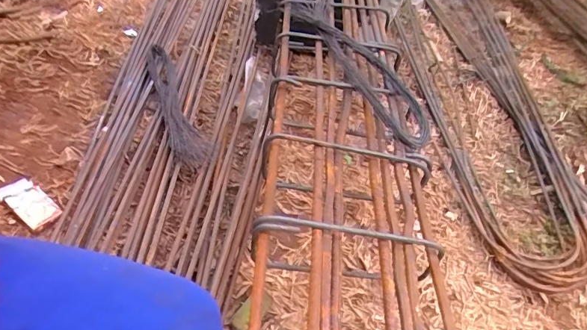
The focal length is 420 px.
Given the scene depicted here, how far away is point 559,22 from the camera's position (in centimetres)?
118.0

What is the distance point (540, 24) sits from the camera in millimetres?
1196

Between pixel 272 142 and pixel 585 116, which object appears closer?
pixel 272 142

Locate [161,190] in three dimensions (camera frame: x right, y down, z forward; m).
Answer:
(-0.243, 0.048, 0.773)

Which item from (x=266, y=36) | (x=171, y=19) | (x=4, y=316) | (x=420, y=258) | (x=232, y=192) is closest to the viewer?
(x=4, y=316)

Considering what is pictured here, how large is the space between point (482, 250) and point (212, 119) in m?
0.66

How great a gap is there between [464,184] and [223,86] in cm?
63.7

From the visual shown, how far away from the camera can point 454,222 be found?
819mm

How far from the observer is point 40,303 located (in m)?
0.40

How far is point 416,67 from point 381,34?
28.3 centimetres

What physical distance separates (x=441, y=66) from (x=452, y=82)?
2.47 inches

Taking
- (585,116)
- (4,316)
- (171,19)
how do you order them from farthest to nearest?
1. (171,19)
2. (585,116)
3. (4,316)

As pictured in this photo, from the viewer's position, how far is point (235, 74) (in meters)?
1.12

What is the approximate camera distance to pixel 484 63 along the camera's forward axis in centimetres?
116.8

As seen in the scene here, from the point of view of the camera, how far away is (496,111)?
1.04 metres

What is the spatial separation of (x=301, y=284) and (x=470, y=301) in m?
0.28

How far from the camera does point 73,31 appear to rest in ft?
3.78

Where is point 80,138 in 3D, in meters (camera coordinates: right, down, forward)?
(-0.451, -0.056, 0.885)

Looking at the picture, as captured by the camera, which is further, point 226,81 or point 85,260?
point 226,81

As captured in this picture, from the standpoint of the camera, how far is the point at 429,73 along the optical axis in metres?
1.17

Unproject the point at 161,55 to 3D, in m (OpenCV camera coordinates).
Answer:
(-0.339, -0.282, 1.078)

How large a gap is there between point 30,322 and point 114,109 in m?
0.68

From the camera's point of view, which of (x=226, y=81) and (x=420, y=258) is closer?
(x=420, y=258)
